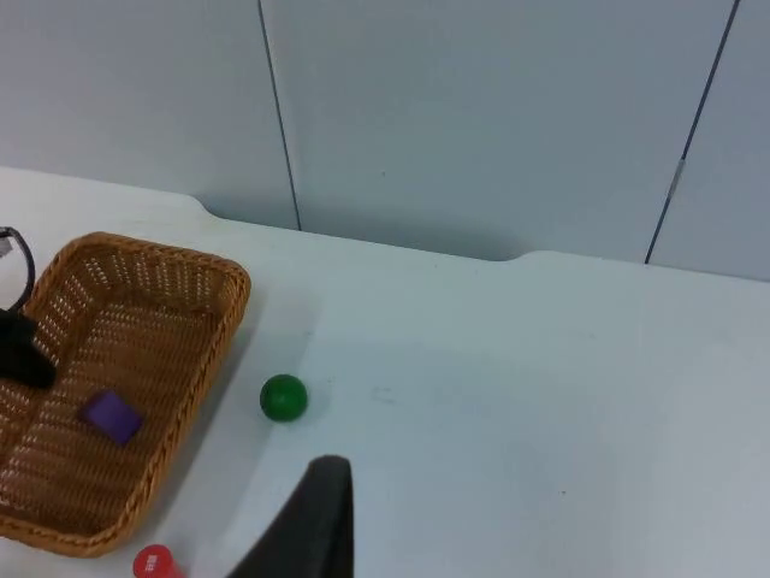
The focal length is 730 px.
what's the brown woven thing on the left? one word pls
basket
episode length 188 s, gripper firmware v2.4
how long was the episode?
188 s
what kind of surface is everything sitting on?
a white tabletop
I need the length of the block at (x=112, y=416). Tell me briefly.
The longest side of the block at (x=112, y=416) is approximately 50 mm.
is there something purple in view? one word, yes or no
Yes
